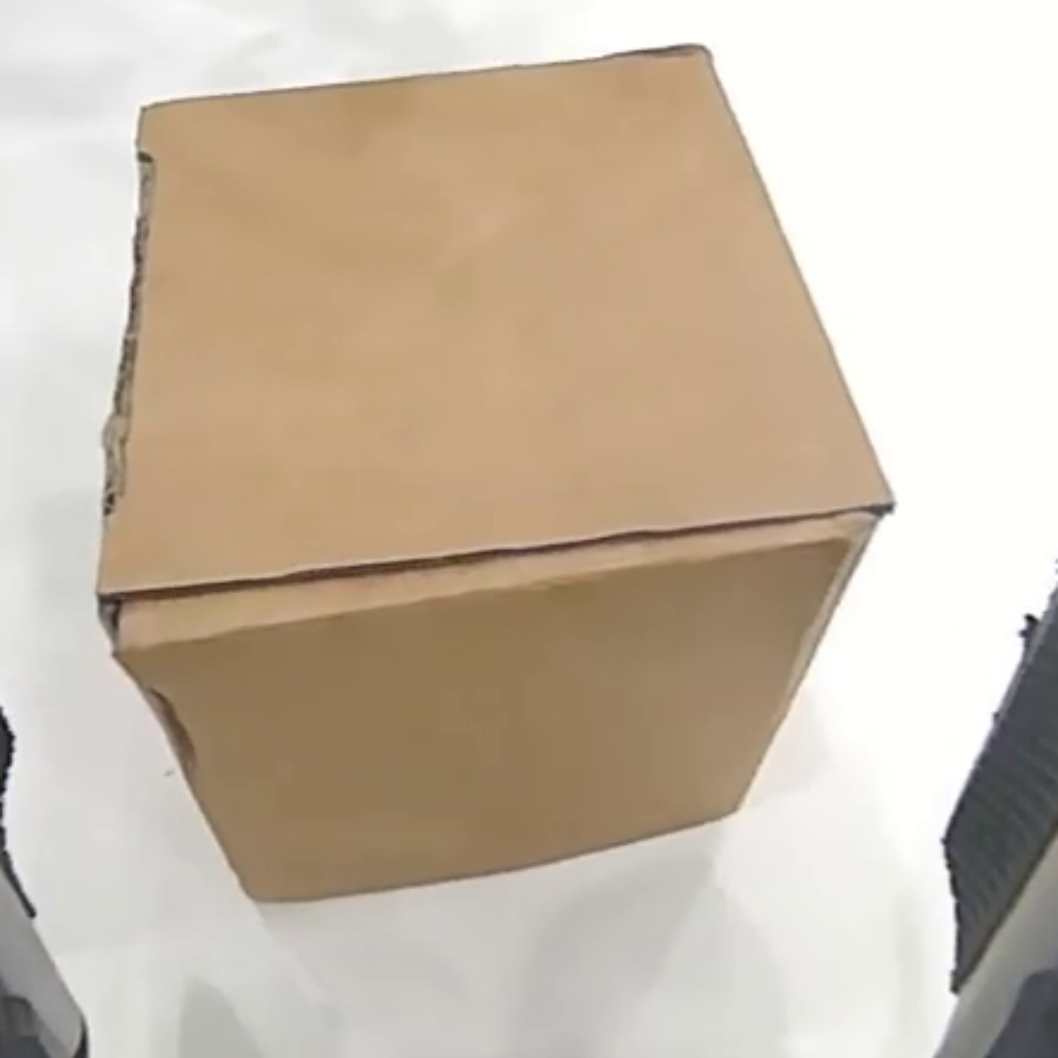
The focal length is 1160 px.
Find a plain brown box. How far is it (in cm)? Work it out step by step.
Position in the image: (500, 490)
Endpoints: (107, 513), (865, 435)
Apparent span = sqrt((865 - 107)**2 + (513 - 435)**2) = 762 px
Physical span ~ 7.8 cm
Distance = focal length * physical span / apparent span = 1160 * 7.8 / 762 = 11.9 cm
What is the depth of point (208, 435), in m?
0.121
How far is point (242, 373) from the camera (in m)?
0.126
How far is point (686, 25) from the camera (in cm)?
32.3
